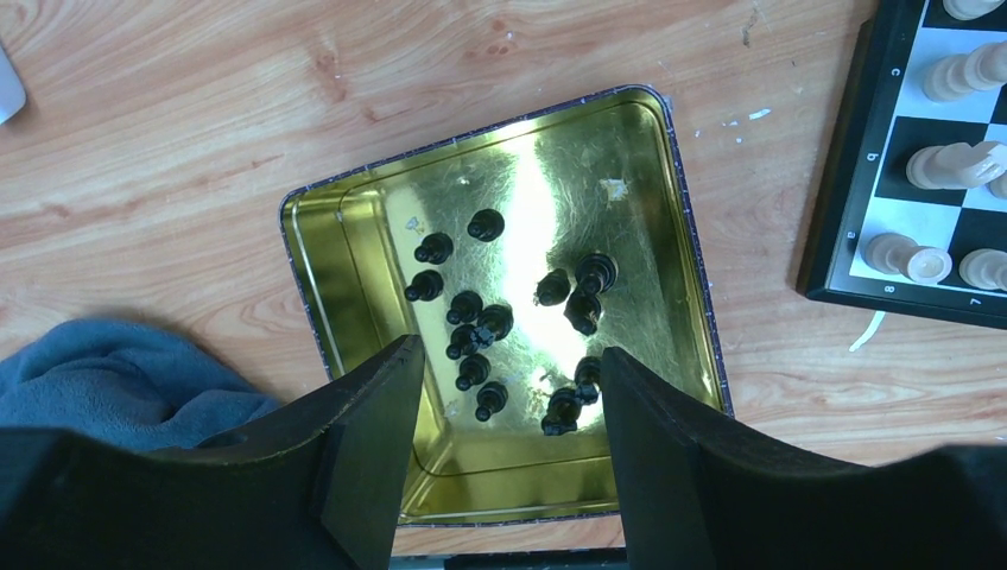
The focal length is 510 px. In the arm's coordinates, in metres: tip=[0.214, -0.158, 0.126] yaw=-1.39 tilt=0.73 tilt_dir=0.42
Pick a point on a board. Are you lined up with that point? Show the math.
Board: pixel (893, 124)
Spot straight below the gripper: (558, 293)
Gap right in the image ≈ 0.131 m
Gap up in the image ≈ 0.076 m
Image right, in the arm's axes = (cos(yaw), sin(yaw)) = (cos(-1.39), sin(-1.39)) = (0.180, -0.984)
Image up, in the arm's axes = (-sin(yaw), cos(yaw)) = (0.984, 0.180)
Move = gap right × image right + gap up × image up = 0.131 × (0.180, -0.984) + 0.076 × (0.984, 0.180) = (0.098, -0.115) m
Goal = tip + move = (0.214, -0.158) + (0.098, -0.115) = (0.312, -0.273) m
Distance to move = √(0.098² + (-0.115)²) = 0.151 m
Lined up (within 0.02 m)? 0.151 ≥ 0.02, so no
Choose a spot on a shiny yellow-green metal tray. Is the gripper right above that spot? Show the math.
Shiny yellow-green metal tray: pixel (571, 166)
Spot straight below the gripper: (558, 293)
Gap right in the image ≈ 0.004 m
Gap up in the image ≈ 0.059 m
Image right, in the arm's axes = (cos(yaw), sin(yaw)) = (cos(-1.39), sin(-1.39)) = (0.180, -0.984)
Image up, in the arm's axes = (-sin(yaw), cos(yaw)) = (0.984, 0.180)
Move = gap right × image right + gap up × image up = 0.004 × (0.180, -0.984) + 0.059 × (0.984, 0.180) = (0.059, 0.007) m
Goal = tip + move = (0.214, -0.158) + (0.059, 0.007) = (0.273, -0.151) m
Distance to move = √(0.059² + 0.007²) = 0.059 m
Lined up (within 0.02 m)? 0.059 ≥ 0.02, so no
